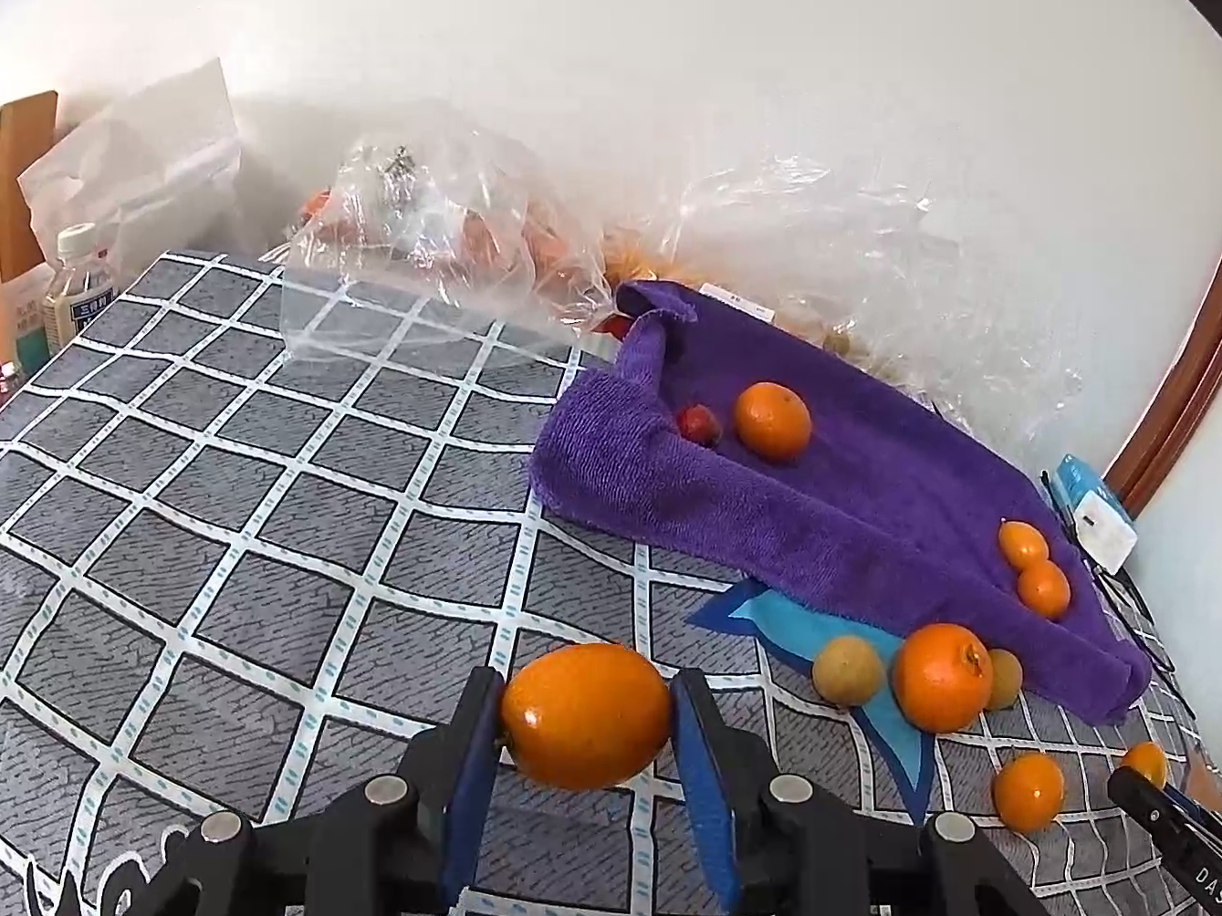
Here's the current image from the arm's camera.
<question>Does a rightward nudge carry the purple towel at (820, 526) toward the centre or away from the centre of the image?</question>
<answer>away from the centre</answer>
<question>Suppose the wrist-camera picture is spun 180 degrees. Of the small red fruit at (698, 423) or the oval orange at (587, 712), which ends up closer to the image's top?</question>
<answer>the oval orange</answer>
